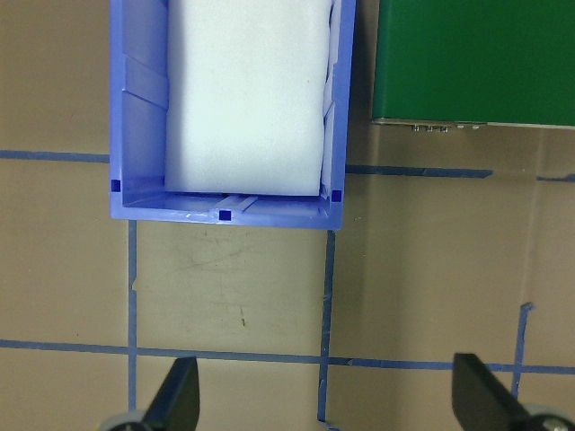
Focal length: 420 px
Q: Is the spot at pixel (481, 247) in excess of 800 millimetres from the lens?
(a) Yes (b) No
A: b
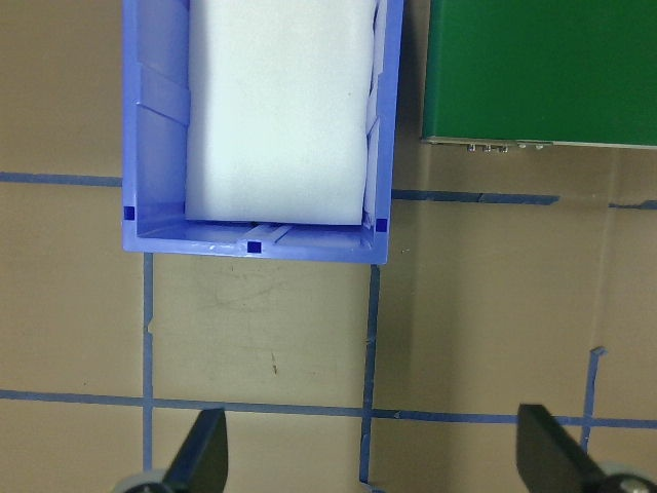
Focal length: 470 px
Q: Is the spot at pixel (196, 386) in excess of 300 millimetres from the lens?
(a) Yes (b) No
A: a
